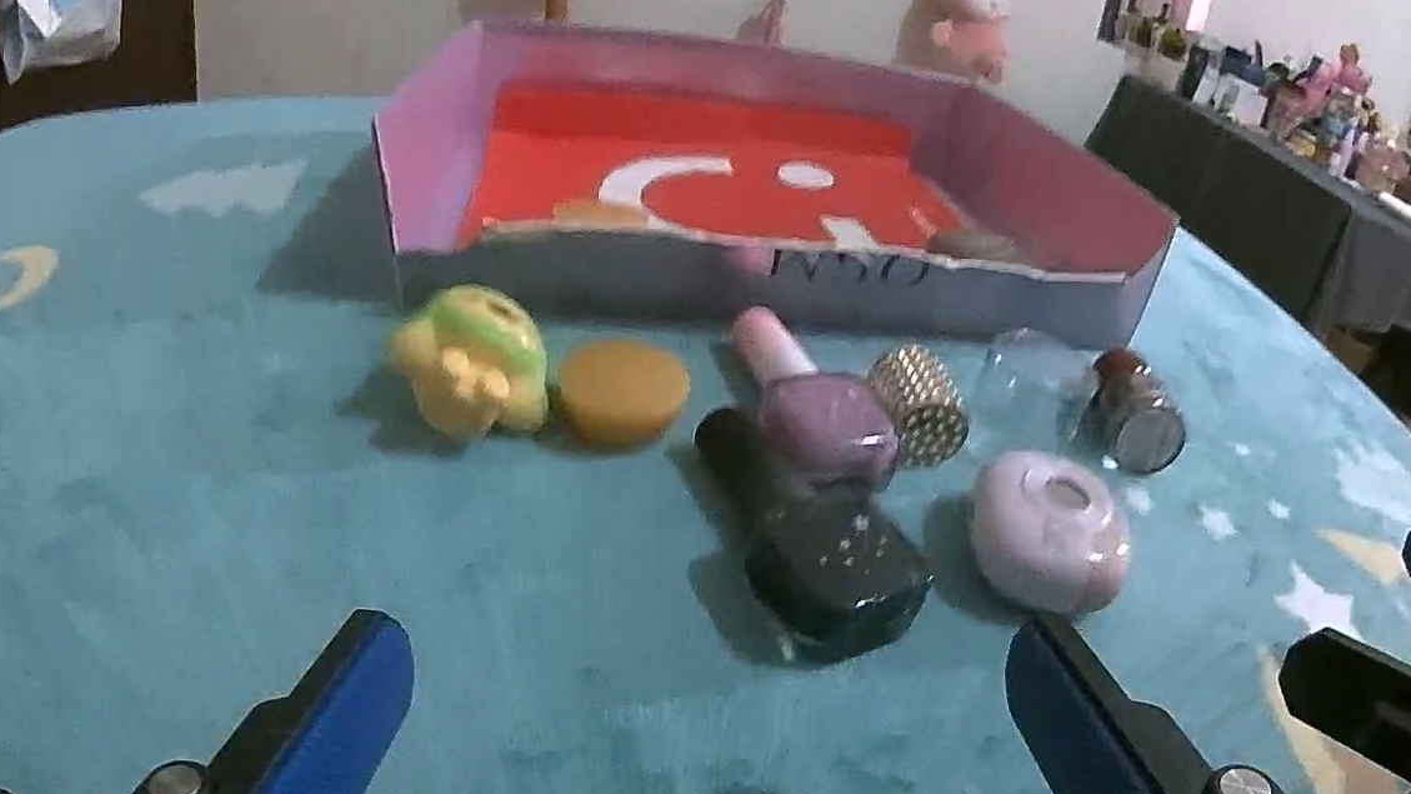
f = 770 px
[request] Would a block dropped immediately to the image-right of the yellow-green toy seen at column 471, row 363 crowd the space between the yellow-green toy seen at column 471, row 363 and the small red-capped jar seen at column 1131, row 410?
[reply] yes
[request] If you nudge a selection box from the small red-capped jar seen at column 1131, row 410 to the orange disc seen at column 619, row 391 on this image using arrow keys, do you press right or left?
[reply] left
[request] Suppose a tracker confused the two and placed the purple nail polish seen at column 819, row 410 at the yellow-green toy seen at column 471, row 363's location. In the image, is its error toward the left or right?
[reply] left
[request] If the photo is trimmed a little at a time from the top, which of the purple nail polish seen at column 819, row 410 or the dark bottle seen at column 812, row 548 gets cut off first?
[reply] the purple nail polish
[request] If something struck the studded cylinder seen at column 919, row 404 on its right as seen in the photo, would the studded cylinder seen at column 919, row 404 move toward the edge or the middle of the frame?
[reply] the middle
